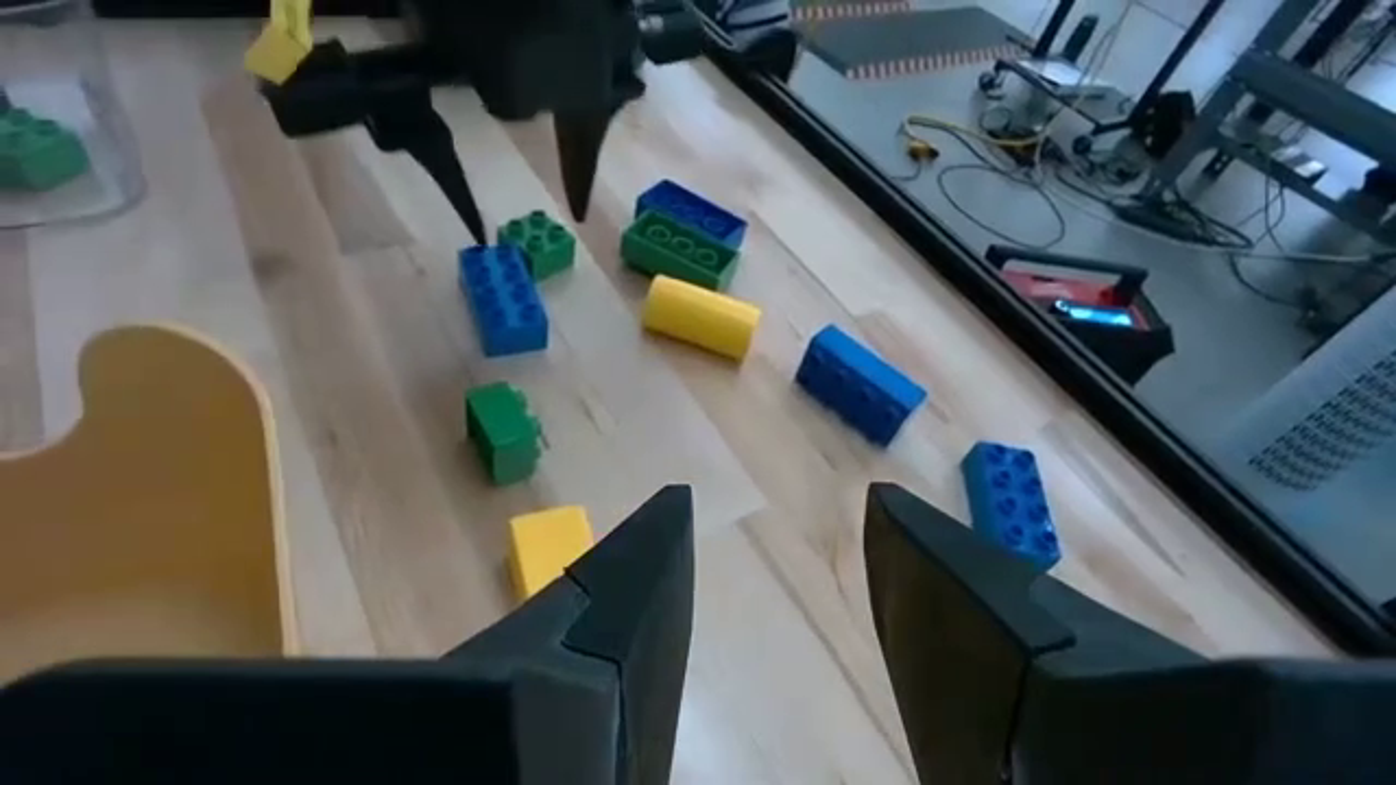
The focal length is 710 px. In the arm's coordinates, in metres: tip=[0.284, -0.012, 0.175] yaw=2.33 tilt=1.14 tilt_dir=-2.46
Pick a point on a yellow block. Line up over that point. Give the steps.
Yellow block: pixel (694, 315)
Where the gripper would land: below the image
Error right in the image ≈ 0.008 m
Error up in the image ≈ 0.235 m
Image right, in the arm's axes = (cos(yaw), sin(yaw)) = (cos(2.33), sin(2.33)) = (-0.688, 0.725)
Image up, in the arm's axes = (-sin(yaw), cos(yaw)) = (-0.725, -0.688)
Move = error right × image right + error up × image up = 0.008 × (-0.688, 0.725) + 0.235 × (-0.725, -0.688) = (-0.176, -0.156) m
Target = tip + move = (0.284, -0.012) + (-0.176, -0.156) = (0.108, -0.168) m
Length of the move = √((-0.176)² + (-0.156)²) = 0.235 m
Lined up already (within 0.02 m)? 0.235 ≥ 0.02, so no
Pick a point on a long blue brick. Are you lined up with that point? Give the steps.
Long blue brick: pixel (670, 199)
Where the gripper would land: below the image
Error right in the image ≈ -0.010 m
Error up in the image ≈ 0.341 m
Image right, in the arm's axes = (cos(yaw), sin(yaw)) = (cos(2.33), sin(2.33)) = (-0.688, 0.725)
Image up, in the arm's axes = (-sin(yaw), cos(yaw)) = (-0.725, -0.688)
Move = error right × image right + error up × image up = -0.010 × (-0.688, 0.725) + 0.341 × (-0.725, -0.688) = (-0.240, -0.242) m
Target = tip + move = (0.284, -0.012) + (-0.240, -0.242) = (0.044, -0.254) m
Length of the move = √((-0.240)² + (-0.242)²) = 0.341 m
Lined up (within 0.02 m)? 0.341 ≥ 0.02, so no
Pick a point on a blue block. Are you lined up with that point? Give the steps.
Blue block: pixel (845, 373)
Where the gripper would land: below the image
Error right in the image ≈ 0.088 m
Error up in the image ≈ 0.205 m
Image right, in the arm's axes = (cos(yaw), sin(yaw)) = (cos(2.33), sin(2.33)) = (-0.688, 0.725)
Image up, in the arm's axes = (-sin(yaw), cos(yaw)) = (-0.725, -0.688)
Move = error right × image right + error up × image up = 0.088 × (-0.688, 0.725) + 0.205 × (-0.725, -0.688) = (-0.209, -0.077) m
Target = tip + move = (0.284, -0.012) + (-0.209, -0.077) = (0.075, -0.089) m
Length of the move = √((-0.209)² + (-0.077)²) = 0.223 m
Lined up (within 0.02 m)? 0.223 ≥ 0.02, so no
